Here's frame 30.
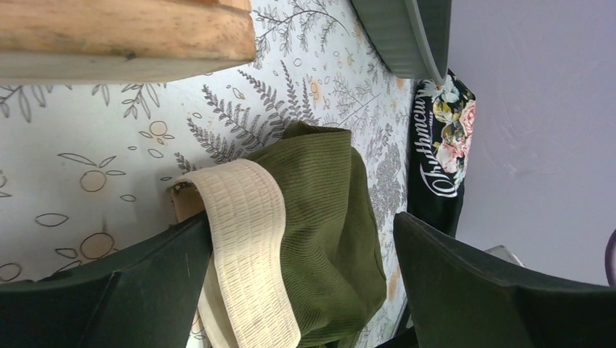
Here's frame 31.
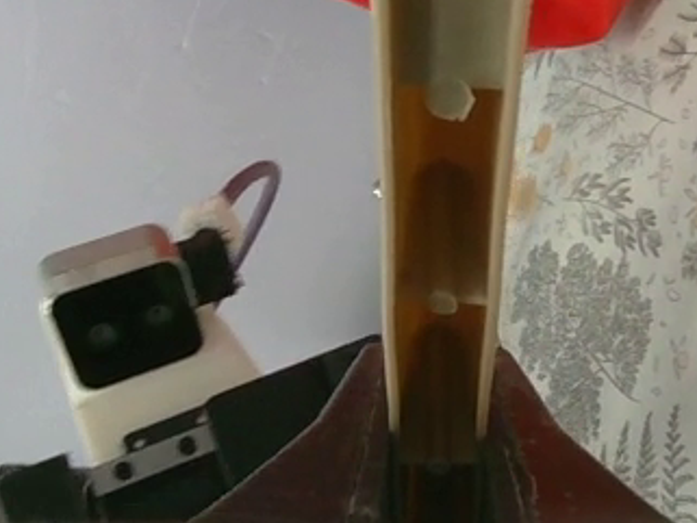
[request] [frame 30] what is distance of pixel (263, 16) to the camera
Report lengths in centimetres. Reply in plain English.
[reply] From where the picture was taken, pixel (263, 16) is about 19.1 cm away.
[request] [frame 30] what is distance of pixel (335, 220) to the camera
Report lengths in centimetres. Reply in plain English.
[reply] The estimated depth of pixel (335, 220) from the camera is 19.3 cm.
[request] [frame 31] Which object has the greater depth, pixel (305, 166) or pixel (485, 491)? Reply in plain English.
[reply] Comparing pixel (305, 166) with pixel (485, 491), the object at greater depth is pixel (305, 166).
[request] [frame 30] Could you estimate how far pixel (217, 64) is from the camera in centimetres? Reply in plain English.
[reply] In camera coordinates, pixel (217, 64) has a depth of 9.9 cm.
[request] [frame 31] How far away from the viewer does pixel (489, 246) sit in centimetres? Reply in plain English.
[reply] Seen from the camera, pixel (489, 246) lies at a depth of 8.9 cm.
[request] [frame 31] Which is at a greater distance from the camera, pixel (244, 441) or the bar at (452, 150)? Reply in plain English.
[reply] Given pixel (244, 441) and the bar at (452, 150), the farther one from the lens is pixel (244, 441).
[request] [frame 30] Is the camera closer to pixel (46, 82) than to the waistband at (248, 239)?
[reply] yep
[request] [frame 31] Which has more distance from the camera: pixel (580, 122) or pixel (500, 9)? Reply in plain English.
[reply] As for pixel (500, 9) and pixel (580, 122), the farther away is pixel (580, 122).
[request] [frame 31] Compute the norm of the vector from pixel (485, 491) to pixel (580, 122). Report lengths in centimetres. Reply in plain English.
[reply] The direct distance between pixel (485, 491) and pixel (580, 122) works out to 47.3 cm.
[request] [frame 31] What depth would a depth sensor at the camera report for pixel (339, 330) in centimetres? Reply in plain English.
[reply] Pixel (339, 330) lies at roughly 84.3 cm from the camera.
